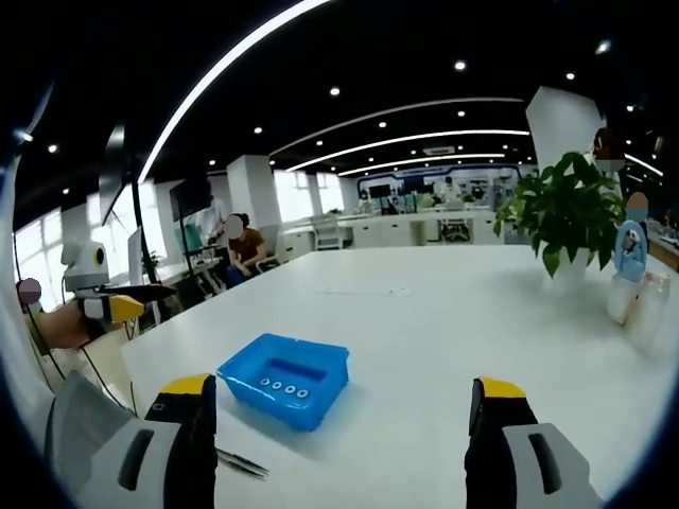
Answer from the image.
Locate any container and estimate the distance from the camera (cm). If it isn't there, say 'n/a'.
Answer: [278, 407], 22 centimeters
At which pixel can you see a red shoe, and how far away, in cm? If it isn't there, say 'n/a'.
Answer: n/a
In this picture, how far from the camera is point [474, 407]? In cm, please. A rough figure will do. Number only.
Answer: 7
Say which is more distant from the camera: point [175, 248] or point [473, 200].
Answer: point [473, 200]
